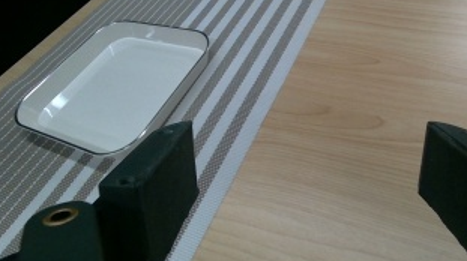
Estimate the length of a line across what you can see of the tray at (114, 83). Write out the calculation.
Physical size ≈ 15.7 cm
Edges: (59, 140), (183, 29)
Apparent size = √((183 - 59)² + (140 - 29)²) = 166 px
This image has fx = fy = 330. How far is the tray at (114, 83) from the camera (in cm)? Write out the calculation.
Distance from the camera = focal length × physical size / apparent size = 330 × 15.7 / 166 = 31.2 cm
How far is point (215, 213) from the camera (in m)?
0.222
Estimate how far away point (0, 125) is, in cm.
32.5
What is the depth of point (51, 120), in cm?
31.4
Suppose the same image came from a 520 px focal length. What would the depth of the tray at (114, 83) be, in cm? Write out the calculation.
Distance from the camera = focal length × physical size / apparent size = 520 × 15.7 / 166 = 49.2 cm
